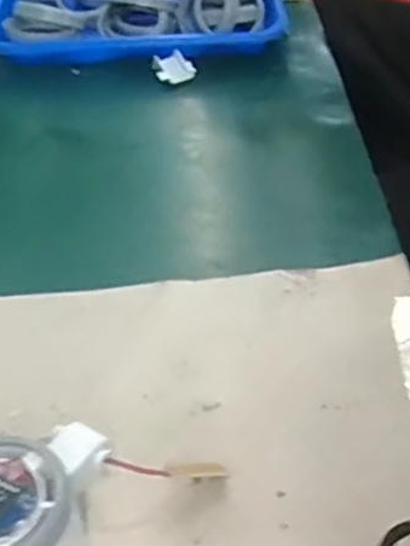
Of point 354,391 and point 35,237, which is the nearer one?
point 354,391

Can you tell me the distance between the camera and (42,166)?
1.849ft

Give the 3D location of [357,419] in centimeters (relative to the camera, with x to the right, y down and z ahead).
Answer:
(7.7, 7.5, 36.9)

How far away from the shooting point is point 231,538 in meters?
0.330

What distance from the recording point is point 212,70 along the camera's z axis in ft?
1.998

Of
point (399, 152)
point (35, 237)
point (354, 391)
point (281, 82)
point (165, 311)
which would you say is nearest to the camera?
point (354, 391)

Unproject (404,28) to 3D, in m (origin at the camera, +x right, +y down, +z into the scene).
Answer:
(0.254, -0.312, 0.922)

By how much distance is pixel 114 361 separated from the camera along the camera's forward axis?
0.403 m

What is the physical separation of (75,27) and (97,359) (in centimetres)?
34.0

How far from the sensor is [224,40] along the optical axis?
24.07 inches

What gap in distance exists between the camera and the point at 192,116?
59.7 centimetres

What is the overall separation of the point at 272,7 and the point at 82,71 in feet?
0.570

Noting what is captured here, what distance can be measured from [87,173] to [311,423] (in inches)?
11.42

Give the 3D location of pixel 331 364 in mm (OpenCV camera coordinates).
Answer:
(69, 49, 394)

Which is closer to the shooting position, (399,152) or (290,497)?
(290,497)

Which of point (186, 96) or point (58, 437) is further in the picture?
point (186, 96)

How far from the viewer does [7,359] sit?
16.28 inches

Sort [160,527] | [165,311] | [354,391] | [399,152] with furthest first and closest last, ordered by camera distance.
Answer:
[399,152] > [165,311] > [354,391] > [160,527]

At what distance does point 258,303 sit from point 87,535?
0.159 m

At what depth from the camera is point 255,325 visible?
41.5 centimetres

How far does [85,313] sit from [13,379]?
0.056 m

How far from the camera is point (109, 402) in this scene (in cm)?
38.5

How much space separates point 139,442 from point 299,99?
0.343 meters
